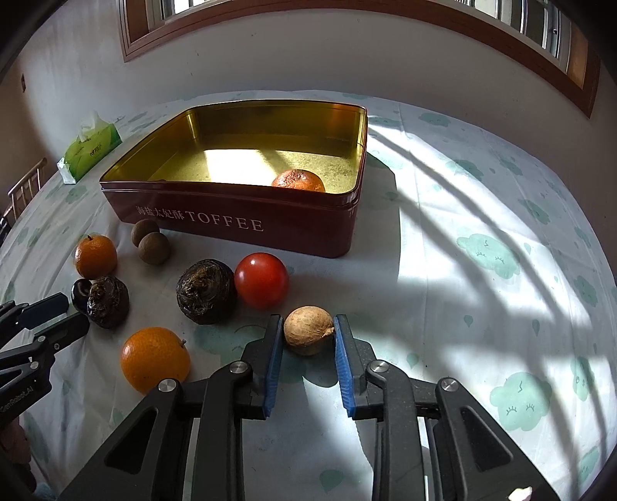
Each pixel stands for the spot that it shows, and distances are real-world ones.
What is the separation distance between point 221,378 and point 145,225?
143mm

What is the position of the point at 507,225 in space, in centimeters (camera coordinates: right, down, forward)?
(20.7, -3.8, 17.8)

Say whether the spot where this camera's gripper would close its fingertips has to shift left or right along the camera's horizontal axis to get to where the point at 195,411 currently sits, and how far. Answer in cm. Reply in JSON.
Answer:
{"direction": "left", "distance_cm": 3.9}

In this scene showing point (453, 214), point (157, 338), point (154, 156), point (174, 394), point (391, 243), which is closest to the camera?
point (174, 394)

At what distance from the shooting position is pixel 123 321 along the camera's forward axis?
0.412ft

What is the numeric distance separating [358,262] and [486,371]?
11.4 cm

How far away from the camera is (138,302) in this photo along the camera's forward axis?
0.444 ft

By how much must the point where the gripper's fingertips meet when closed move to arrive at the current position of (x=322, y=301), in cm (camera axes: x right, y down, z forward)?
(0.8, -1.3, 0.9)

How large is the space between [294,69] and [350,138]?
0.416 meters

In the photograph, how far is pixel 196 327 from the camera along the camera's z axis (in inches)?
5.02

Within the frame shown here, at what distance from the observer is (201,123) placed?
10.40 inches

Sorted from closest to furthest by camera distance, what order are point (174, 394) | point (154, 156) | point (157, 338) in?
point (174, 394) → point (157, 338) → point (154, 156)

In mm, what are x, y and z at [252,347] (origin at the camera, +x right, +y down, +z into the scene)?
(-22, 35, 92)

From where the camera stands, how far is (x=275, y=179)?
6.38 inches

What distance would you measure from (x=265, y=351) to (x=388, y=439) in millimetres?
58

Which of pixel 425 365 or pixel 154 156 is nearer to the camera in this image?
pixel 425 365

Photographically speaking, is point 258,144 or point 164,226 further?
point 258,144

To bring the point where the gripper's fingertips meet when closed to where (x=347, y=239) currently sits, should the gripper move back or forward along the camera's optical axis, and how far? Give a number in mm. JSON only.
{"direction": "forward", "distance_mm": 19}

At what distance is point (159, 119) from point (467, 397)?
0.617m

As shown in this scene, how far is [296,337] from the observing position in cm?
10.7

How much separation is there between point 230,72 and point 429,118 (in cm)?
54.5

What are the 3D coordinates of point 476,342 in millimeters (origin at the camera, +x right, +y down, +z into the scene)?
(107, 51, 116)

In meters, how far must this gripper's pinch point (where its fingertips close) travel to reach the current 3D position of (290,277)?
0.035

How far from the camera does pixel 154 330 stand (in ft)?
0.325

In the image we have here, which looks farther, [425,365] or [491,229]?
[491,229]

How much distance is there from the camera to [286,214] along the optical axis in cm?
13.3

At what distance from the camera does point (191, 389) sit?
0.228ft
